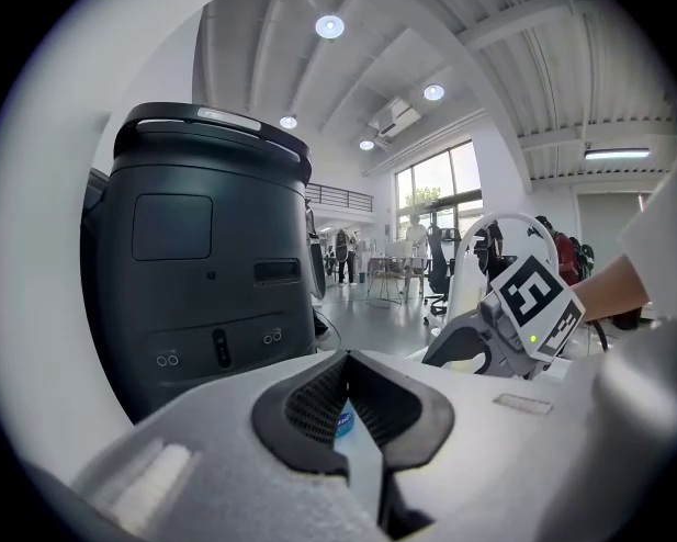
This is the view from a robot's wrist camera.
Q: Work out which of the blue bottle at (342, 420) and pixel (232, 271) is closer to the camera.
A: The blue bottle at (342, 420)
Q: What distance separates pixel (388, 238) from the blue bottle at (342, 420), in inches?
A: 256.1 inches
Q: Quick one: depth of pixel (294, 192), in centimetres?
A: 42.2 centimetres
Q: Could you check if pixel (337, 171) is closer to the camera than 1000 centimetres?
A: Yes
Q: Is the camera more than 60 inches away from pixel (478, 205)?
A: Yes
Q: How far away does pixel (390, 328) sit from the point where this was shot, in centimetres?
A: 176.8 centimetres
